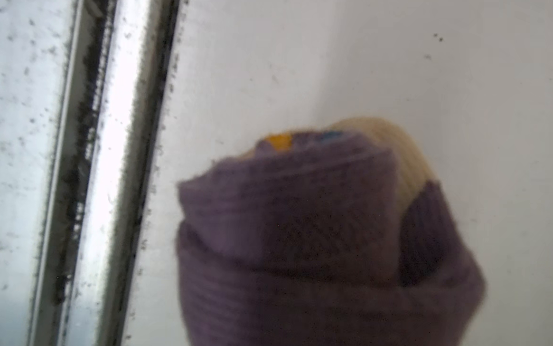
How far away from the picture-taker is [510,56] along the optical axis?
10.7 centimetres

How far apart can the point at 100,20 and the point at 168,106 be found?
1.06 inches

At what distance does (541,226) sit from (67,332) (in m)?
0.16

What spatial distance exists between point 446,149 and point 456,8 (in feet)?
0.14

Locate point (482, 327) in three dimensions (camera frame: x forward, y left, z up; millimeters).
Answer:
(111, -78, -55)

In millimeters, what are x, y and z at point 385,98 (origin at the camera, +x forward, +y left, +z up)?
(103, -36, 22)

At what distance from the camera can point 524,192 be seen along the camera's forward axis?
0.11 meters

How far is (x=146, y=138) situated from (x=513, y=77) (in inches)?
4.78

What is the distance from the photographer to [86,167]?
9.6cm

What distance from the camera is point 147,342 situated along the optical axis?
10.0 centimetres

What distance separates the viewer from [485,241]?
109mm

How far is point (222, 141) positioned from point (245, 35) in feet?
0.10

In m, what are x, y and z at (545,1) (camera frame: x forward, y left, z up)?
(0.107, -0.091, 0.054)

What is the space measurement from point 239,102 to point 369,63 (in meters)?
0.04

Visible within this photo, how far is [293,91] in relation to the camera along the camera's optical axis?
10.0 centimetres

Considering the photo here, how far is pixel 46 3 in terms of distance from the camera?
0.301ft

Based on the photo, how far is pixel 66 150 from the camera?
95 mm

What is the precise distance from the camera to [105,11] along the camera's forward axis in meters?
0.10
